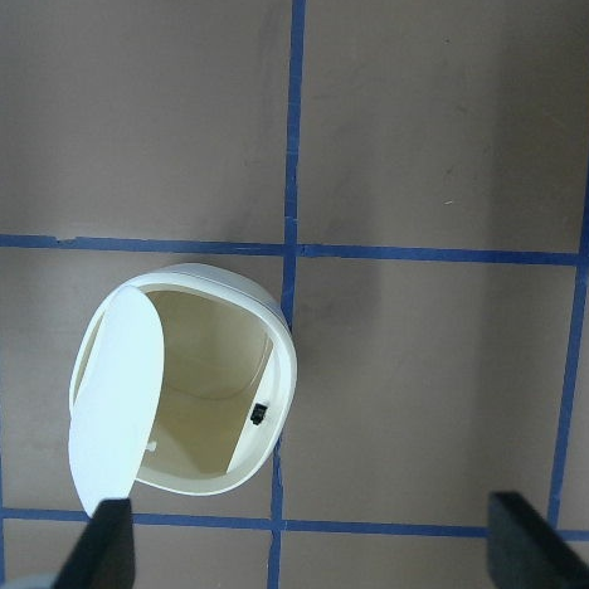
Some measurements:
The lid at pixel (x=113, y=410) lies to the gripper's left.
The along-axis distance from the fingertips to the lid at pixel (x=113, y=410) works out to 5.3in.
